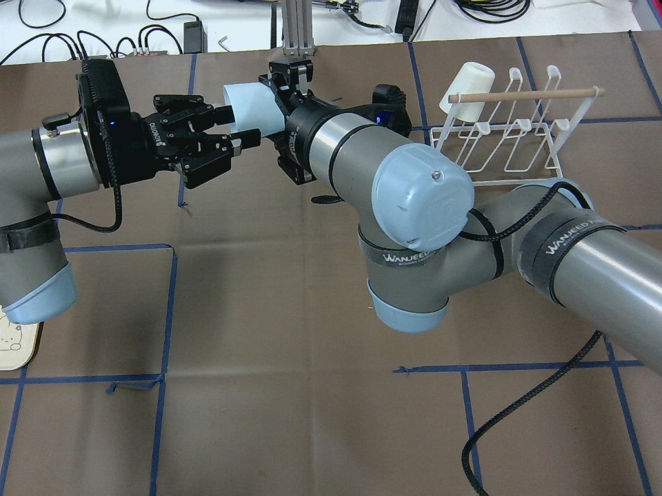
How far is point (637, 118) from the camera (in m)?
0.952
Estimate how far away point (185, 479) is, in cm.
73.1
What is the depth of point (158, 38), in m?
1.229
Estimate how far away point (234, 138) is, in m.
0.545
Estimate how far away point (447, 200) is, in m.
0.367
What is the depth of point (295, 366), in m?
0.794
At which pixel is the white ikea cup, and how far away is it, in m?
(473, 78), 0.819 m
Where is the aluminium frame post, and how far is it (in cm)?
(298, 40), 103.4 cm
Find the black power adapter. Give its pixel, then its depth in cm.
(194, 36), 120.9 cm
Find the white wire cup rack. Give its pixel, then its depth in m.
(520, 138), 0.949 m
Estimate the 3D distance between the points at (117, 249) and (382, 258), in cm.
62.8
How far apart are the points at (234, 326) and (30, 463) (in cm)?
37.6
